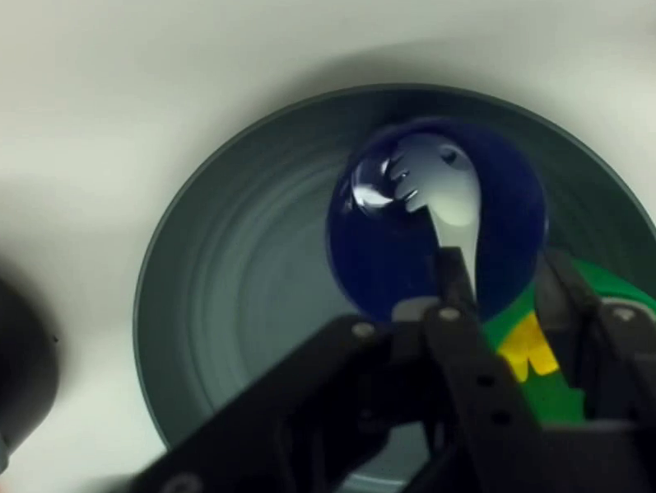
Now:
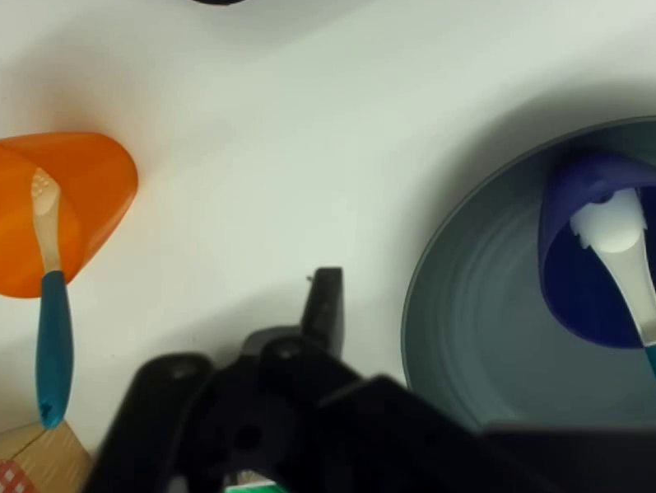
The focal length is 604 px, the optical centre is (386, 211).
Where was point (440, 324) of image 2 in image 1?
[201, 273]
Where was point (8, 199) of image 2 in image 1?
out of view
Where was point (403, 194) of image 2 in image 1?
[205, 112]
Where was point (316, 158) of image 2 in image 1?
[115, 35]
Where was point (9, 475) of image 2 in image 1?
out of view
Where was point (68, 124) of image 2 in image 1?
out of view
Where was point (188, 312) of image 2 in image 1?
out of view
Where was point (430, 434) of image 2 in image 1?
on the gripper
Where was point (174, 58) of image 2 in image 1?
out of view
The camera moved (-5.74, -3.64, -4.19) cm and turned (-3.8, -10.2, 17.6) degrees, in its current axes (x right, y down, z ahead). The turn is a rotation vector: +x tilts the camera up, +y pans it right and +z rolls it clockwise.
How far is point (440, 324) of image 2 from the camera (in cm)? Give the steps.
In image 1: (201, 273)
Lens distortion: small
Without the rotation = (201, 273) rotated by (3.8, 10.2, -17.6) degrees = (333, 267)
Disparity in x = 333 − 440 = -107 px
Pixels from centre = 333 − 386 = -53 px
Depth = (focal length × move right − pixels from centre × move ahead) / disparity = (604 × (-5.74) − (-53) × (-4.19)) / (-107) = (-3466.96 − 222.07) / (-107) = -3689.03 / (-107) = 34.5 cm
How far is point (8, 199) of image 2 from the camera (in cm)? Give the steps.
In image 1: out of view, so can't triangulate
Depth ≈ 32.3 cm
